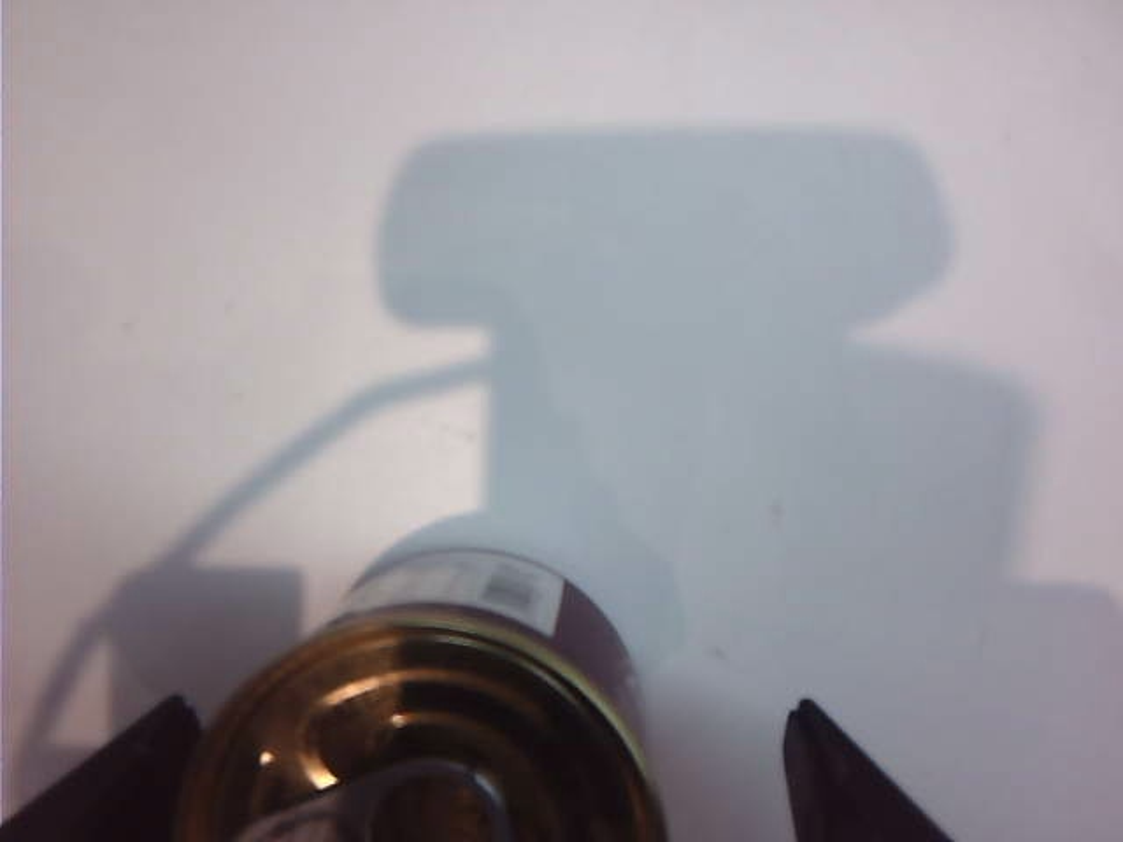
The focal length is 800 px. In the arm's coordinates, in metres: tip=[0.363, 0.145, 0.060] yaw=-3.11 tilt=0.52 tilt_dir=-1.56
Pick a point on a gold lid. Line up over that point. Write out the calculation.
Gold lid: at (516, 749)
Where the gripper would land: (497, 728)
Offset right in the picture ~ 0.003 m
Offset up in the picture ~ -0.002 m
Picture right, in the arm's axes = (cos(yaw), sin(yaw)) = (cos(-3.11), sin(-3.11)) = (-1.000, -0.032)
Picture up, in the arm's axes = (-sin(yaw), cos(yaw)) = (0.032, -1.000)
Move = offset right * picture right + offset up * picture up = 0.003 * (-1.000, -0.032) + (-0.002) * (0.032, -1.000) = (-0.003, 0.002) m
Target = tip + move = (0.363, 0.145) + (-0.003, 0.002) = (0.360, 0.147) m
Distance to move = sqrt((-0.003)**2 + 0.002**2) = 0.004 m
Lined up before the move (within 0.02 m)? 0.004 < 0.02, so yes
